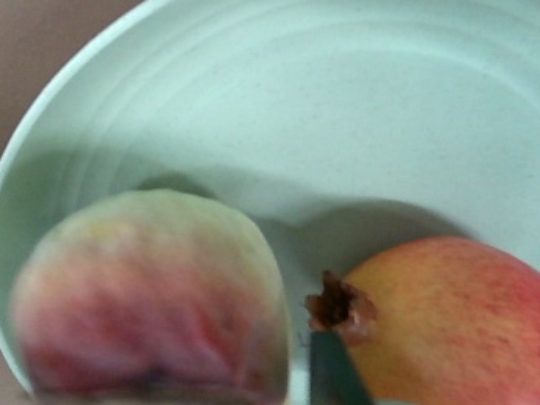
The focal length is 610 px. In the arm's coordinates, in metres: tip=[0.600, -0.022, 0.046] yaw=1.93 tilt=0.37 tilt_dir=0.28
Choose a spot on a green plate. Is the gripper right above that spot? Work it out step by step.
Green plate: at (437, 63)
Spot straight below the gripper: (149, 349)
Error right in the picture ≈ 0.079 m
Error up in the picture ≈ 0.065 m
Picture right, in the arm's axes = (cos(yaw), sin(yaw)) = (cos(1.93), sin(1.93)) = (-0.352, 0.936)
Picture up, in the arm's axes = (-sin(yaw), cos(yaw)) = (-0.936, -0.352)
Move = error right × picture right + error up × picture up = 0.079 × (-0.352, 0.936) + 0.065 × (-0.936, -0.352) = (-0.089, 0.051) m
Goal = tip + move = (0.600, -0.022) + (-0.089, 0.051) = (0.511, 0.029) m
Distance to move = √((-0.089)² + 0.051²) = 0.103 m
Lined up (within 0.02 m)? 0.103 ≥ 0.02, so no
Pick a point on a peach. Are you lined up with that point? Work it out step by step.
Peach: at (151, 338)
Spot straight below the gripper: (149, 349)
Error right in the picture ≈ 0.002 m
Error up in the picture ≈ 0.020 m
Picture right, in the arm's axes = (cos(yaw), sin(yaw)) = (cos(1.93), sin(1.93)) = (-0.352, 0.936)
Picture up, in the arm's axes = (-sin(yaw), cos(yaw)) = (-0.936, -0.352)
Move = error right × picture right + error up × picture up = 0.002 × (-0.352, 0.936) + 0.020 × (-0.936, -0.352) = (-0.019, -0.005) m
Goal = tip + move = (0.600, -0.022) + (-0.019, -0.005) = (0.581, -0.027) m
Distance to move = √((-0.019)² + (-0.005)²) = 0.01965 m
Lined up (within 0.02 m)? 0.01965 < 0.02, so yes
